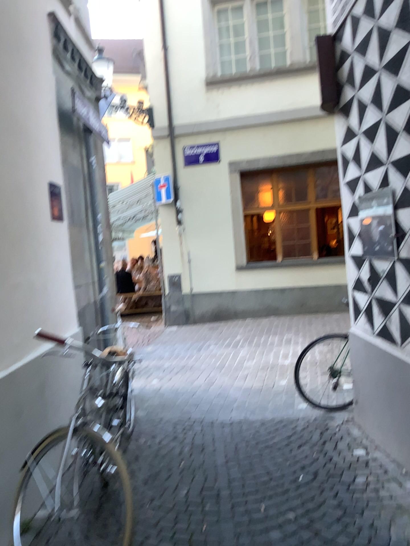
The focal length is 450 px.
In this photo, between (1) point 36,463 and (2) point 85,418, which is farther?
(1) point 36,463

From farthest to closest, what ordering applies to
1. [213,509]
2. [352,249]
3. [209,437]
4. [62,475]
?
[209,437] → [352,249] → [213,509] → [62,475]

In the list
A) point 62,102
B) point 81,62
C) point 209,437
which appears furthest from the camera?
point 81,62

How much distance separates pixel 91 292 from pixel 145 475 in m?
1.85

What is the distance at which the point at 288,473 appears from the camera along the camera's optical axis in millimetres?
2781

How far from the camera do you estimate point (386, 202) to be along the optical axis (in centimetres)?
262

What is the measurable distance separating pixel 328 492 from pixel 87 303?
2.49m

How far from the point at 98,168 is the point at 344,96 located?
8.19 feet

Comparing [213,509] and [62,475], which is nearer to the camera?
[62,475]

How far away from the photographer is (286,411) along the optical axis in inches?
155

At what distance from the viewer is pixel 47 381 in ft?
9.20

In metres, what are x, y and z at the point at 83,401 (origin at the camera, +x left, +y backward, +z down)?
(0.52, -1.94, 0.57)

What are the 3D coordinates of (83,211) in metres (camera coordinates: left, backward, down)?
(1.10, -4.15, -0.51)

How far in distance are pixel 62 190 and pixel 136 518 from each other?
2.38 meters

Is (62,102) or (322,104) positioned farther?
(62,102)

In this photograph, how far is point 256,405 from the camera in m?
4.17

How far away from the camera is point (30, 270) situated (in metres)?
2.77

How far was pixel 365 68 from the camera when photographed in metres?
2.72

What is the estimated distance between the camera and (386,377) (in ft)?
9.12

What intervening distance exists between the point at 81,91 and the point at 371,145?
2.79m

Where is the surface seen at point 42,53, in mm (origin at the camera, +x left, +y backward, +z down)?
(1162, -3271, -1541)

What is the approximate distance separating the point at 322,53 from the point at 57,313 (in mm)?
2657

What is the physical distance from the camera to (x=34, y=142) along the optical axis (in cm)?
298
